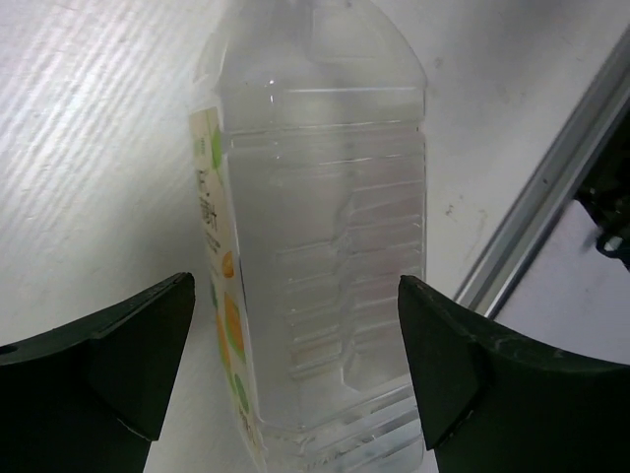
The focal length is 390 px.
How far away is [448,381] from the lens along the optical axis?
0.306ft

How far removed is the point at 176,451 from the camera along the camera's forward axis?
215mm

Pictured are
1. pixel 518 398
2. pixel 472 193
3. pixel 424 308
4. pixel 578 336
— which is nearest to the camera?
pixel 518 398

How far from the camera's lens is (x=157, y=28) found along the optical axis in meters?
0.17

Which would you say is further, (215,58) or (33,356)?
(215,58)

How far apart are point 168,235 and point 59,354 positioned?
11.7cm

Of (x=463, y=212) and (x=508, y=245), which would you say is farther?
(x=508, y=245)

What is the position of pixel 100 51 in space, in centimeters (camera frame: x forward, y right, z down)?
(16.0, -8.7, -7.9)

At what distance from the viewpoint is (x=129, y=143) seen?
172 millimetres

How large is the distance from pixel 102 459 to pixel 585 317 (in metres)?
0.36

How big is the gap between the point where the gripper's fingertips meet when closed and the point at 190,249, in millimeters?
69

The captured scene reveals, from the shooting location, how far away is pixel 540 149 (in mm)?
260

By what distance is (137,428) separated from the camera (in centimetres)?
10.4

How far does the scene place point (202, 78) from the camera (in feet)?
0.58

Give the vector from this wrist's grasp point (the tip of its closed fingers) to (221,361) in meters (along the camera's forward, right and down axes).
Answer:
(0.061, -0.041, 0.049)

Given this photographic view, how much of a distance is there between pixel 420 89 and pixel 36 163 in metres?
0.19

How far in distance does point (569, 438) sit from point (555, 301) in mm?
290

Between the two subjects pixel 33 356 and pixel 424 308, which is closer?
pixel 33 356

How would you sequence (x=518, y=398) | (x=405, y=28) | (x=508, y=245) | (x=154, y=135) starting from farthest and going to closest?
(x=508, y=245) > (x=405, y=28) > (x=154, y=135) > (x=518, y=398)

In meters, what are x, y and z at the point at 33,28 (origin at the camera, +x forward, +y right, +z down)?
(0.151, -0.108, -0.083)

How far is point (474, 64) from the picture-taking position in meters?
0.23

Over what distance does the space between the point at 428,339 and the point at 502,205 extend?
0.19 m

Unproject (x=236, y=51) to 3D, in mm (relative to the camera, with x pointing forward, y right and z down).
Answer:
(179, -33, -88)

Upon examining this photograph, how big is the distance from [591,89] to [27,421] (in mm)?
342

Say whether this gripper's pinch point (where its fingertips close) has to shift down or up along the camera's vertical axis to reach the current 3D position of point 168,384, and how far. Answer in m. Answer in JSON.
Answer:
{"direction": "down", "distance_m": 0.031}

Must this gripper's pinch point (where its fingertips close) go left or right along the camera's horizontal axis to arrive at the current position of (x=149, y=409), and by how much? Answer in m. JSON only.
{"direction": "left", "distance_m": 0.040}

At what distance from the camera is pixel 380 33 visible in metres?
0.20
